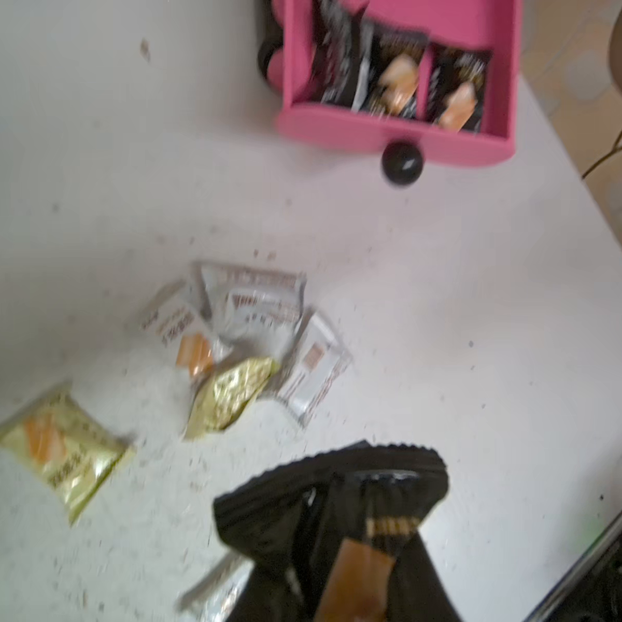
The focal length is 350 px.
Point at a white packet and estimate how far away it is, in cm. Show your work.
Location: (253, 299)
Opposite edges: (210, 307), (300, 319)
Size in pixels = sqrt((300 - 210)^2 + (319 - 307)^2) = 91 px
Real size ≈ 7.3 cm
Distance from the camera = focal length * real size / size in pixels = 350 * 7.3 / 91 = 28.1 cm
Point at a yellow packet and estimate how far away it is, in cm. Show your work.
Location: (60, 443)
Opposite edges: (25, 409), (100, 485)
Size in pixels = sqrt((100 - 25)^2 + (485 - 409)^2) = 107 px
Real size ≈ 7.1 cm
Distance from the camera = focal length * real size / size in pixels = 350 * 7.1 / 107 = 23.2 cm
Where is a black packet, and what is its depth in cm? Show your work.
Location: (457, 85)
Opposite edges: (429, 85), (484, 92)
Size in pixels = sqrt((484 - 429)^2 + (92 - 85)^2) = 55 px
Real size ≈ 4.2 cm
Distance from the camera = focal length * real size / size in pixels = 350 * 4.2 / 55 = 26.7 cm
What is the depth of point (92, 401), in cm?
25.5
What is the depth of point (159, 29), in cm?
33.7
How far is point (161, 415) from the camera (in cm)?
26.5
